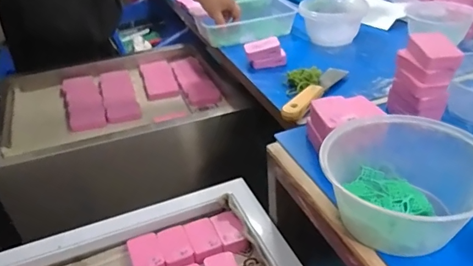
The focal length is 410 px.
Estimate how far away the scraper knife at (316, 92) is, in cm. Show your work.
Edges: (284, 120), (343, 69)
Real size across the view ≈ 12.7 cm
Apparent size = √((343 - 284)² + (120 - 69)²) = 78 px
Distance = focal length · real size / apparent size = 410 · 12.7 / 78 = 66.8 cm
